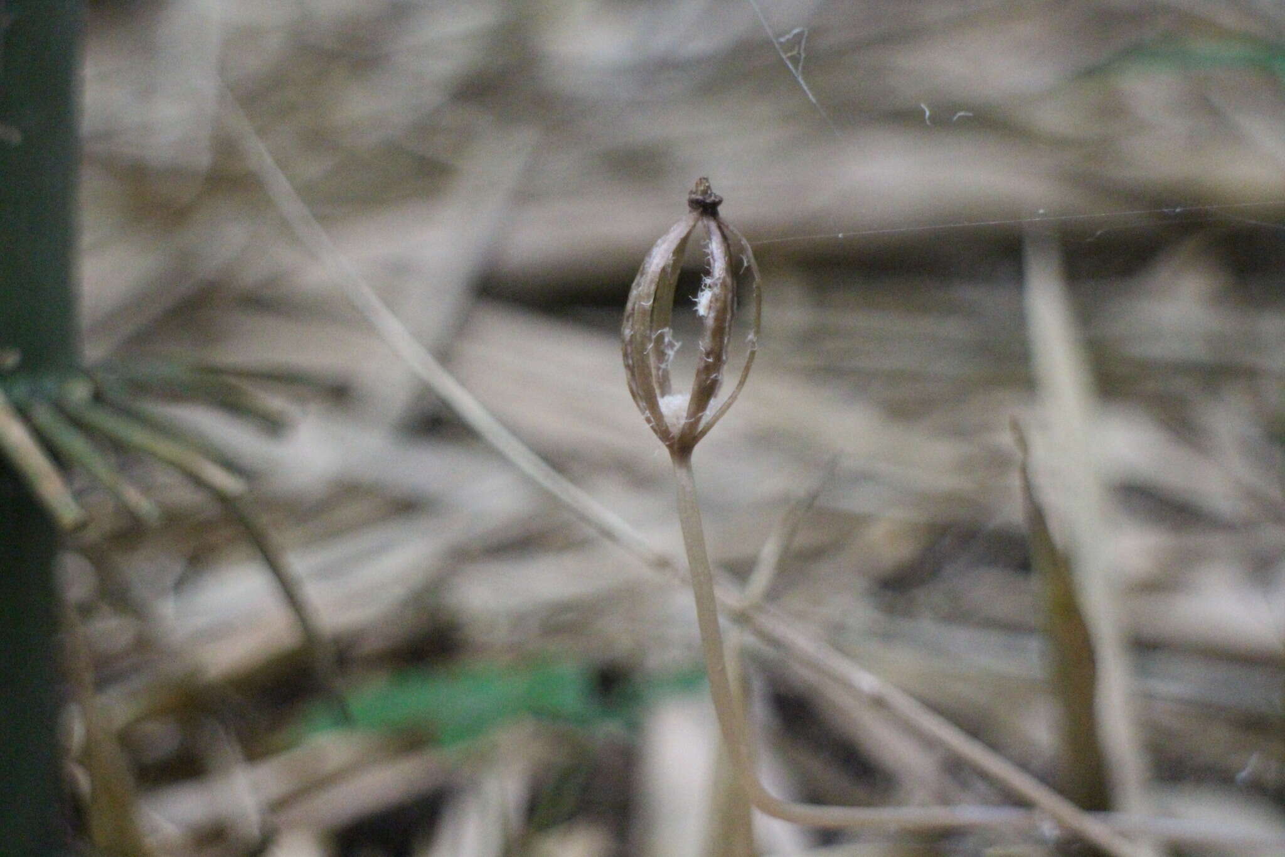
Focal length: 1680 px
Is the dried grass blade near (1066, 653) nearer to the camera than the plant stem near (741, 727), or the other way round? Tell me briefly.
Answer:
That's the plant stem.
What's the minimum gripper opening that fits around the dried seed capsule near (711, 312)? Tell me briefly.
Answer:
Best guess: 0.4 in.
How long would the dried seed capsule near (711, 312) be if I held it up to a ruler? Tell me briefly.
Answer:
It measures roughly 0.9 in.
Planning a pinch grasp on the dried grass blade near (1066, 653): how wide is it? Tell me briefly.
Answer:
I'd estimate 0.2 in.
